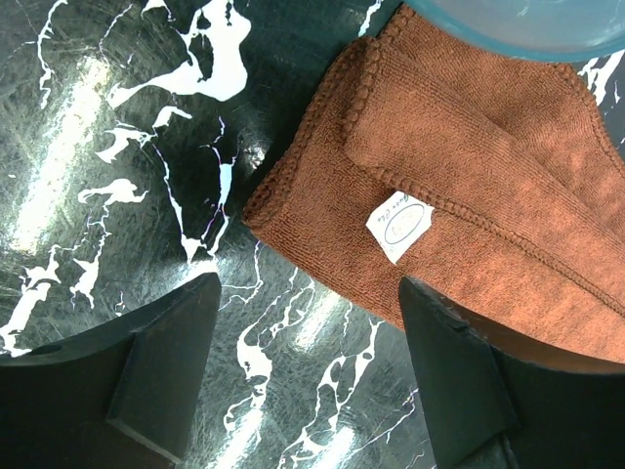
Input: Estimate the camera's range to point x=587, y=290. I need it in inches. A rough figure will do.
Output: Around 10 inches.
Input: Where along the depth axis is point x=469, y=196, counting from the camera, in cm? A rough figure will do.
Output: Around 17 centimeters.
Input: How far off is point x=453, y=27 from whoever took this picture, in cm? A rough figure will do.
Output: It's roughly 8 centimeters from the lens.
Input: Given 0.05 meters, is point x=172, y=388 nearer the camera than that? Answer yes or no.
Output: no
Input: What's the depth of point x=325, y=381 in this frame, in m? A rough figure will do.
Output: About 0.21 meters.
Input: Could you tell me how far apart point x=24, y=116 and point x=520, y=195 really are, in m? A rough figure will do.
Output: They're about 0.21 meters apart.
